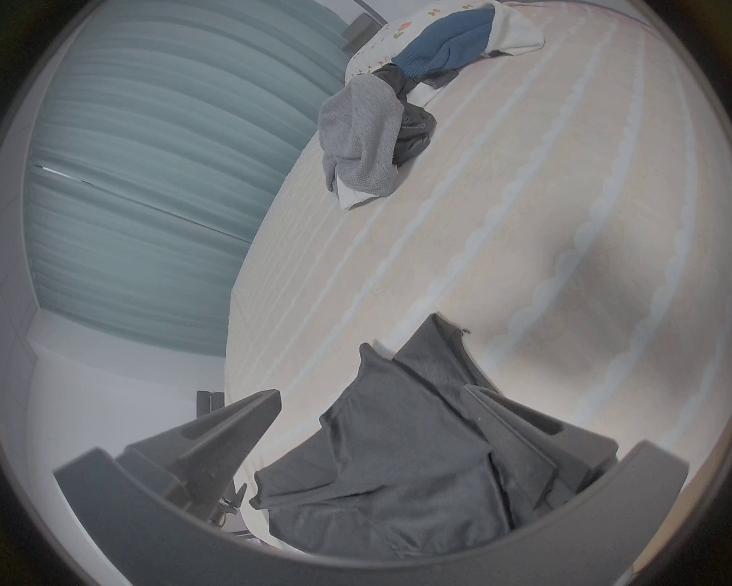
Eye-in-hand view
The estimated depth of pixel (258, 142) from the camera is 994 millimeters.
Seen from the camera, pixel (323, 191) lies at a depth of 470 millimeters.
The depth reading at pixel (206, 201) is 1088 millimeters.
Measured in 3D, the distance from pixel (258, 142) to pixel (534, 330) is 1569 millimeters.
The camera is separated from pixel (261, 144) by 1007 millimeters.
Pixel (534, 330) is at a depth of 117 millimeters.
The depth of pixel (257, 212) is 1304 millimeters.
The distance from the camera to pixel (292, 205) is 657 millimeters.
